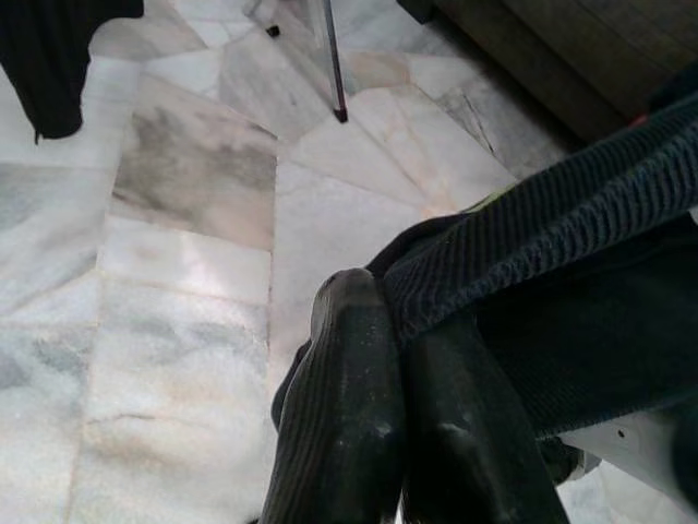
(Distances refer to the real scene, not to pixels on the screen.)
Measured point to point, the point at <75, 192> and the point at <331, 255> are 49cm apart.
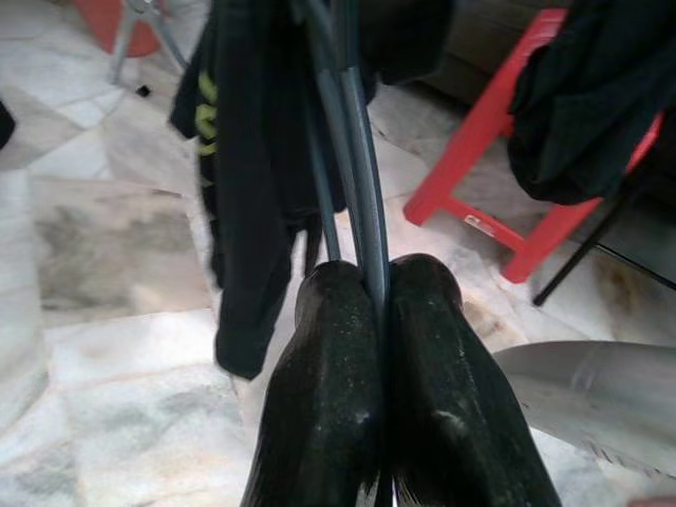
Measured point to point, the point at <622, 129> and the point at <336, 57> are 64cm apart.
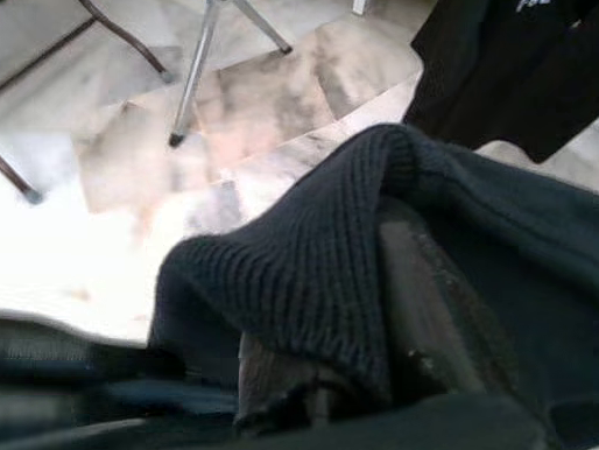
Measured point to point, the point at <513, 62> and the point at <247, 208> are 59cm apart.
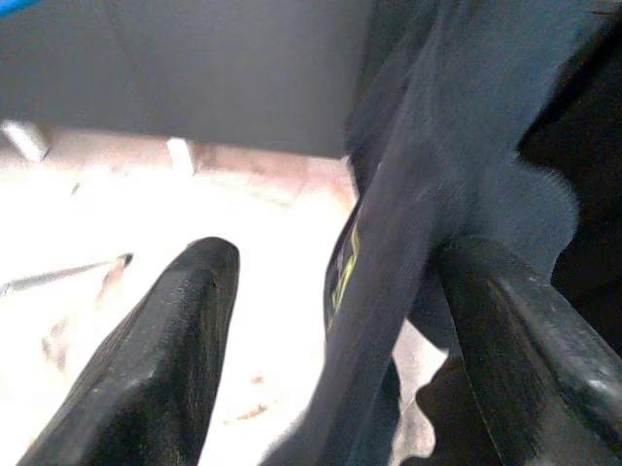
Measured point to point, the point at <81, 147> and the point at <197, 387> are 111cm apart.
